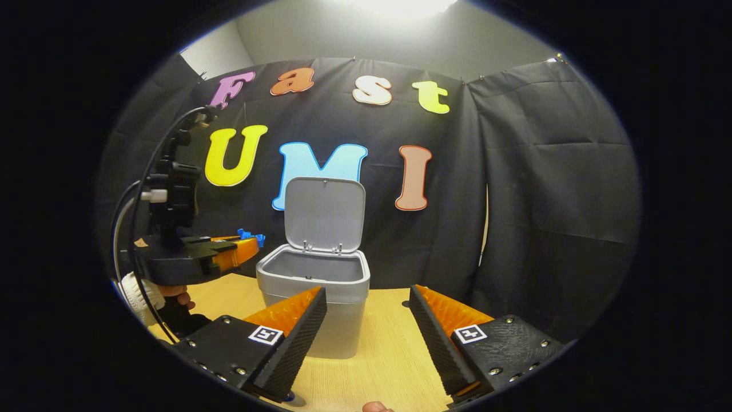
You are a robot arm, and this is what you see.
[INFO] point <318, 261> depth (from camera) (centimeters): 44.5
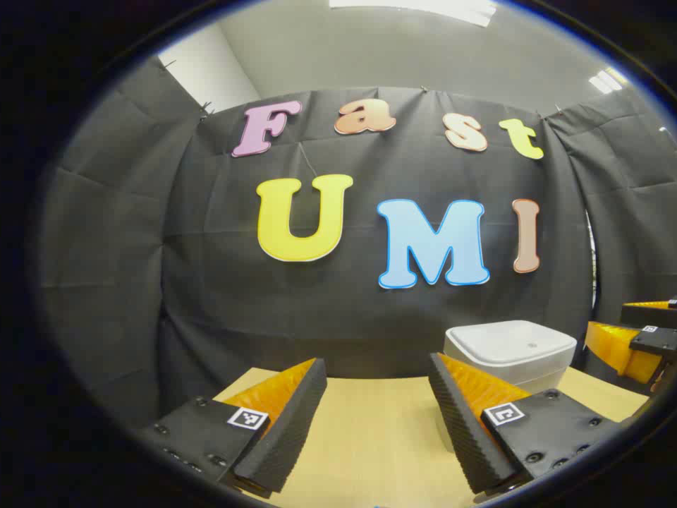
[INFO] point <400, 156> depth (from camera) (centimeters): 80.9
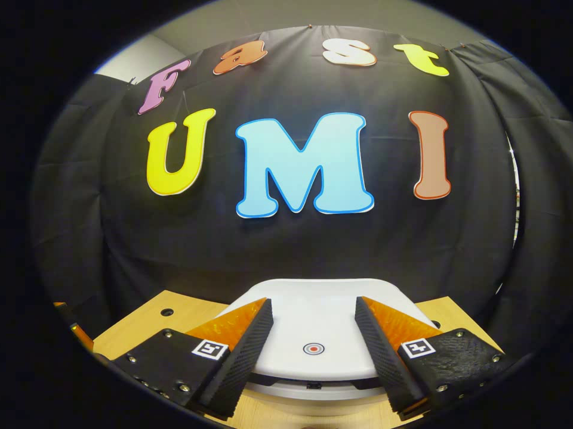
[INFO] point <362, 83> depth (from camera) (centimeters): 37.6
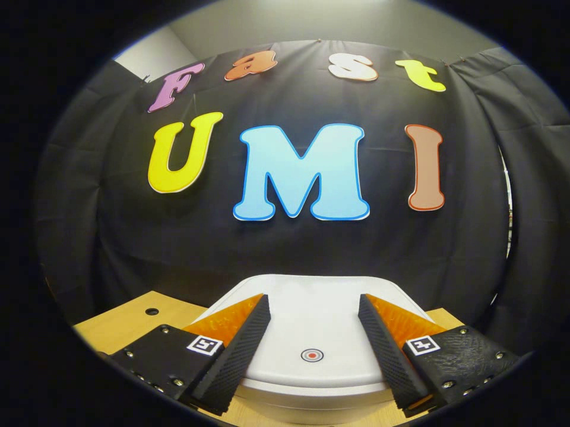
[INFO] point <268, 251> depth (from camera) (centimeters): 47.2
